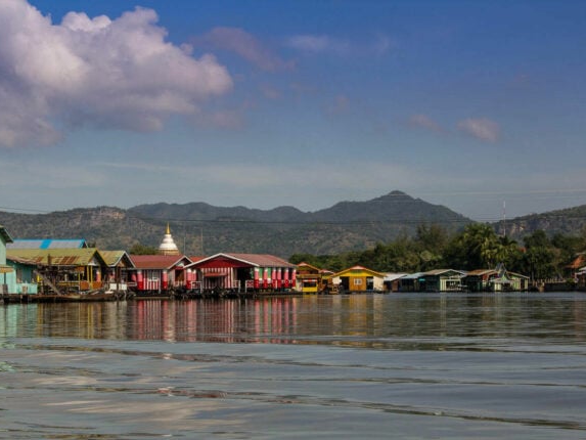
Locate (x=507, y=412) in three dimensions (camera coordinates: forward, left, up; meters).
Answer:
(11.23, -2.77, -2.49)

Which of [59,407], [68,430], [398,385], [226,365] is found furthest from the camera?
[226,365]

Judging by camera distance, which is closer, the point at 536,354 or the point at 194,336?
the point at 536,354

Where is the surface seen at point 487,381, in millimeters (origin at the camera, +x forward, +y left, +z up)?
(14526, -3247, -2695)

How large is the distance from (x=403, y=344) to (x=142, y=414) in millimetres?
12834

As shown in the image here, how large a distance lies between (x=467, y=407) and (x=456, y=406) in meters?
0.17

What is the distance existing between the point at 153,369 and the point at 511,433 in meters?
8.63

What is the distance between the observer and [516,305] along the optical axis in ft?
210

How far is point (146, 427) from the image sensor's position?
10240mm

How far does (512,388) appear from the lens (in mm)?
13587

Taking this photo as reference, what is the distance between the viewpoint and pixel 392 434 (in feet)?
32.0

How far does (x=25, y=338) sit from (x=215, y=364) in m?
10.4

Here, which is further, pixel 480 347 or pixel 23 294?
pixel 23 294

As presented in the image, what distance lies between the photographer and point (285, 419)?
35.5 feet

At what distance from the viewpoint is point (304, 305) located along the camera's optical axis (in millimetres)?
69829

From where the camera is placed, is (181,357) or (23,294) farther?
(23,294)

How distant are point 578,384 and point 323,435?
6030mm

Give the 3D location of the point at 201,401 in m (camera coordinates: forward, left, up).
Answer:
(12.37, 1.31, -2.62)

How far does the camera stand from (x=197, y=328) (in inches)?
1249

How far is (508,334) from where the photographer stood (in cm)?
2725

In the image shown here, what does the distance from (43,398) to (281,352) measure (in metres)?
8.70

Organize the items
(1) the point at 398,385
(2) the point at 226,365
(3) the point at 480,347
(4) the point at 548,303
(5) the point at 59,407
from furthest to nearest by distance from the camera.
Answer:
(4) the point at 548,303, (3) the point at 480,347, (2) the point at 226,365, (1) the point at 398,385, (5) the point at 59,407

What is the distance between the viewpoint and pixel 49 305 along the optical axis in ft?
222
